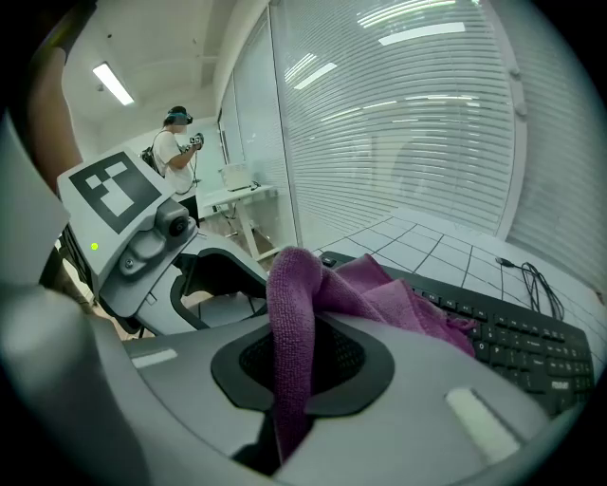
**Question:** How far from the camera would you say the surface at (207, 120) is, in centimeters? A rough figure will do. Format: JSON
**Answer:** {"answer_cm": 242}

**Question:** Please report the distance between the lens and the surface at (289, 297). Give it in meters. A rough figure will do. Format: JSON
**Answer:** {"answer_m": 0.08}

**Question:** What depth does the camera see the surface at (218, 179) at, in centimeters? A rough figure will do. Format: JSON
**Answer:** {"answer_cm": 312}

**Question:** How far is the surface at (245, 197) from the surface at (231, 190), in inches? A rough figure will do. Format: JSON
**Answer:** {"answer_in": 13}

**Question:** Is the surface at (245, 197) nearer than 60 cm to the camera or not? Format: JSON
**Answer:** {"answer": false}

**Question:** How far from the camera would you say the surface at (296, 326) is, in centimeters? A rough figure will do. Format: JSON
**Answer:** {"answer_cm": 7}

